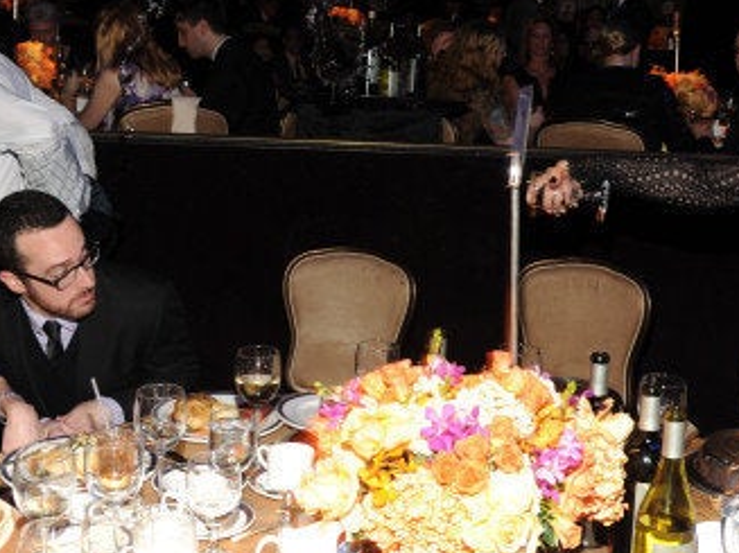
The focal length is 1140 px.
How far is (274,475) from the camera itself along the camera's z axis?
6.91 ft

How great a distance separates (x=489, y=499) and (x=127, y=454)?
2.42ft

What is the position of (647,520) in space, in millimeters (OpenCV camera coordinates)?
(459, 403, 1847)

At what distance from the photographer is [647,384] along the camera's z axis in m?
1.95

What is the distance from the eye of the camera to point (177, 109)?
570 cm

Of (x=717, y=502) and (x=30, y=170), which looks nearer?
(x=717, y=502)

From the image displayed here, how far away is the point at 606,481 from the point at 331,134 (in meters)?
3.61

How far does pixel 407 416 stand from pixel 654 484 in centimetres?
54

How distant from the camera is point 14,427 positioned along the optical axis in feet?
8.49

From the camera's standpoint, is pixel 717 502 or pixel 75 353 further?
pixel 75 353

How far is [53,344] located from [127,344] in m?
0.19

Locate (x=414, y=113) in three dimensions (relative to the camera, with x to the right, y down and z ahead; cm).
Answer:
(20, -70, 493)

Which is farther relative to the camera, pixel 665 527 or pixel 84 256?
pixel 84 256

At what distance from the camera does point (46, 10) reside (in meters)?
7.72

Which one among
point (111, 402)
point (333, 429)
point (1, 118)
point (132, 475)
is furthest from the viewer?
point (1, 118)

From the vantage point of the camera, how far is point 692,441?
242 centimetres

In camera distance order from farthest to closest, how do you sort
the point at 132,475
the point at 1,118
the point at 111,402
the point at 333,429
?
1. the point at 1,118
2. the point at 111,402
3. the point at 132,475
4. the point at 333,429

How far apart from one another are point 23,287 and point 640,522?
1.75 m

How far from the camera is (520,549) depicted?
1.52 metres

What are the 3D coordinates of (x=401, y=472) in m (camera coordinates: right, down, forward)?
(0.04, 0.27, 1.55)

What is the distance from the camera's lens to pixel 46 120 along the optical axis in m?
3.61

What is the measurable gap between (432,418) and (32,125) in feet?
7.96

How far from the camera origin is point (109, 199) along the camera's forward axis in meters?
4.53
